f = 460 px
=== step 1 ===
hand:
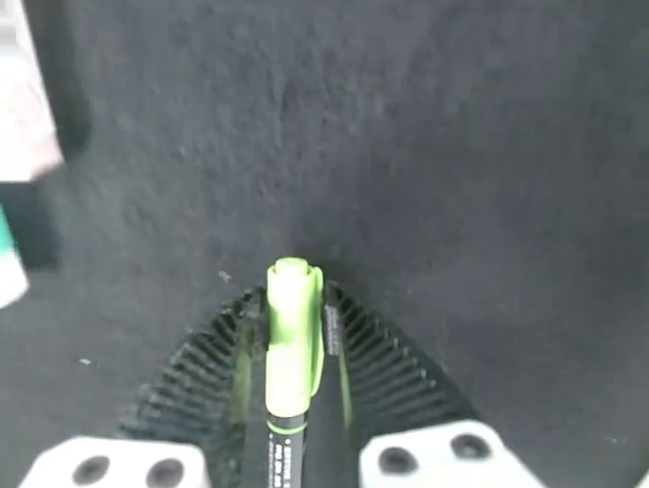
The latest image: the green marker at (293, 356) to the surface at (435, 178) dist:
6 centimetres
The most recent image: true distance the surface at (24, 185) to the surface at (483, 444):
13 centimetres
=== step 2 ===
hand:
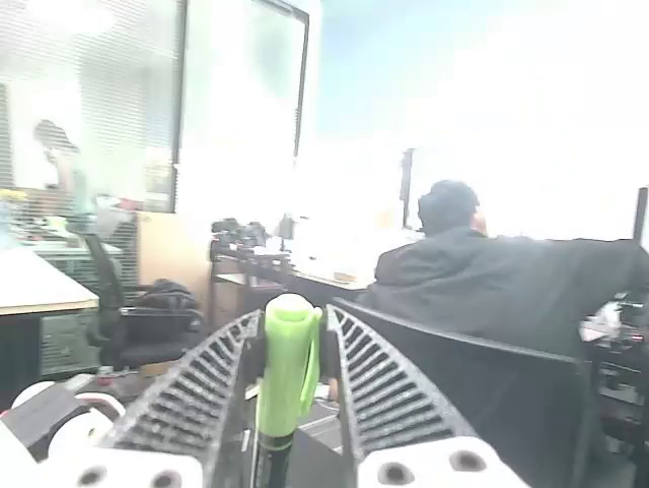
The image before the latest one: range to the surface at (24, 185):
13 centimetres
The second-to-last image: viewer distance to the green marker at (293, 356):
12 centimetres
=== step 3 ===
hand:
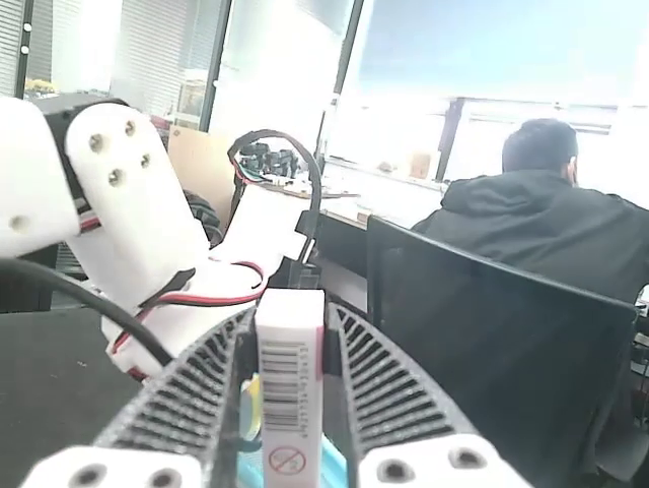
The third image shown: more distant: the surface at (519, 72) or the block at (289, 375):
the surface at (519, 72)
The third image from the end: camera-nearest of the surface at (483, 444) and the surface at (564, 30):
the surface at (483, 444)
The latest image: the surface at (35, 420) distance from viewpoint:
40 centimetres
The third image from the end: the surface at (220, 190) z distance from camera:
13 centimetres
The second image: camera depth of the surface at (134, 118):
258 centimetres
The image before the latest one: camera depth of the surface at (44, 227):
237 centimetres
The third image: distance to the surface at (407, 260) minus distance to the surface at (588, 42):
-99 centimetres
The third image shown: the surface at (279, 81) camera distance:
241 centimetres
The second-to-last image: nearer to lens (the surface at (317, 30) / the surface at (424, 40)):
the surface at (424, 40)
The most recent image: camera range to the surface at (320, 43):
246 centimetres
